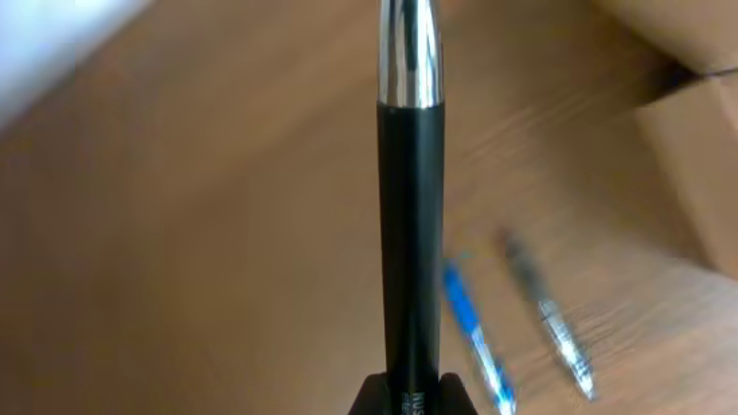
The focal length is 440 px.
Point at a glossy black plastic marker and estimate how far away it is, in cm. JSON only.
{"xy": [412, 344], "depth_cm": 8.2}
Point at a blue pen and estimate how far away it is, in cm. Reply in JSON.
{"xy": [465, 314], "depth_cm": 33.5}
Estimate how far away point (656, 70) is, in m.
0.30
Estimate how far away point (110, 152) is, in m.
0.35
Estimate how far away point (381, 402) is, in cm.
7.8
